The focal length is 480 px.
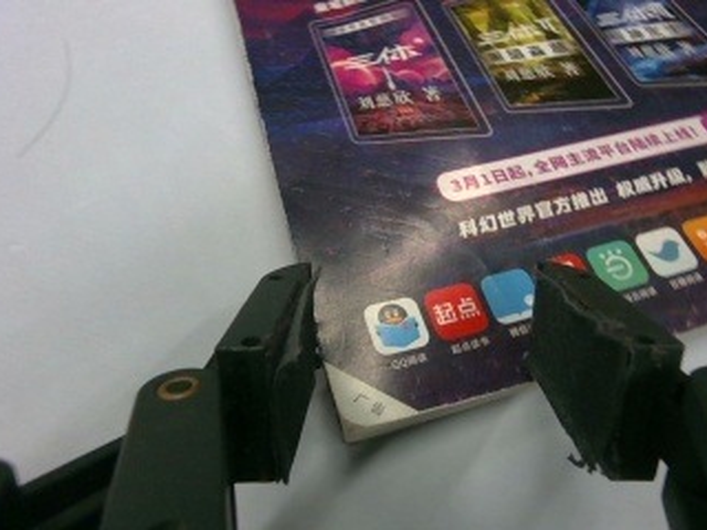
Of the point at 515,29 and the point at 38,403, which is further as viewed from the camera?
the point at 515,29

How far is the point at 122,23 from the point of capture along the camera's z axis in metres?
0.178

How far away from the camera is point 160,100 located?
0.158 metres

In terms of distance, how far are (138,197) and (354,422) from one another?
0.088m

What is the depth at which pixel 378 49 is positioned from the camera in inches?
6.33

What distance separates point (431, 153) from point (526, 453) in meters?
0.079

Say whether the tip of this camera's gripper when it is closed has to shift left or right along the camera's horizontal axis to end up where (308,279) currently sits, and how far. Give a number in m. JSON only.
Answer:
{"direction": "left", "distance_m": 0.026}

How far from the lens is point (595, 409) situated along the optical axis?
71mm

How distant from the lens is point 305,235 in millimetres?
114

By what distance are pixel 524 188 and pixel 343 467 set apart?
0.277ft

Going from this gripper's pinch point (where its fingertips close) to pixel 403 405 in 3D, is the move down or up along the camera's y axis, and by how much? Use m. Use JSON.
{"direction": "down", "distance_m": 0.023}

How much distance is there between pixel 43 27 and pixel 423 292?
0.558ft

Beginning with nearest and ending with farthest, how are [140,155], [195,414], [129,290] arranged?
1. [195,414]
2. [129,290]
3. [140,155]

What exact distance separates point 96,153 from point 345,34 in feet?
0.292

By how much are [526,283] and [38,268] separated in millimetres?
121

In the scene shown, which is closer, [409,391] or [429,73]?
[409,391]

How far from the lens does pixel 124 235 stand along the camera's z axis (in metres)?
0.133

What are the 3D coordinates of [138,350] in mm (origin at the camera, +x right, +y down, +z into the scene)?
(-51, 20, 117)

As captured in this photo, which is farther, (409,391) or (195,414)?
(409,391)

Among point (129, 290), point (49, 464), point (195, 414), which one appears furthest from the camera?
point (129, 290)

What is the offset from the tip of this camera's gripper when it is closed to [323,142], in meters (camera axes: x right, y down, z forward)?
(-0.026, -0.042, 0.022)

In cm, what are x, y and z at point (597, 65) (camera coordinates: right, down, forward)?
(8.2, -6.8, 15.5)

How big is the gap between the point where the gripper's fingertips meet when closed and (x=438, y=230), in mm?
16

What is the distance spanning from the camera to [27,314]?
0.122 metres

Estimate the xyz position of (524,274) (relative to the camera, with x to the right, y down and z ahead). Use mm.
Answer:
(38, 2, 104)

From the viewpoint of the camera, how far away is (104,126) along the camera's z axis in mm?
153

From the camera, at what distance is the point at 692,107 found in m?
0.145
